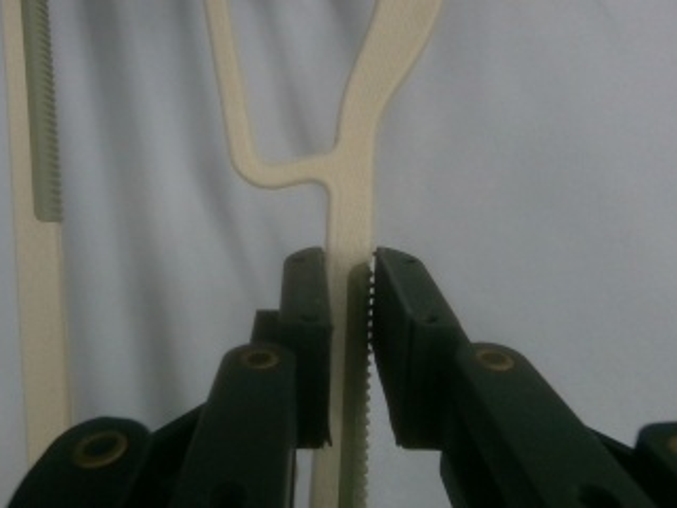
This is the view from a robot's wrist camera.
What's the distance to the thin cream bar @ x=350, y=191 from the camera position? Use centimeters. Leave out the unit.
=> 9.4
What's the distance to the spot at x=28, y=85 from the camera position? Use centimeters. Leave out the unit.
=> 9.6
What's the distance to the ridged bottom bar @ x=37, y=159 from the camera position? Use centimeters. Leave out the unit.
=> 9.4
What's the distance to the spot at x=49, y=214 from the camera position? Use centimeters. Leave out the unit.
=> 9.2
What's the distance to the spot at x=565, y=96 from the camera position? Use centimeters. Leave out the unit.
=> 17.3
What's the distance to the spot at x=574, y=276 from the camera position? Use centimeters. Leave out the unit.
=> 16.6
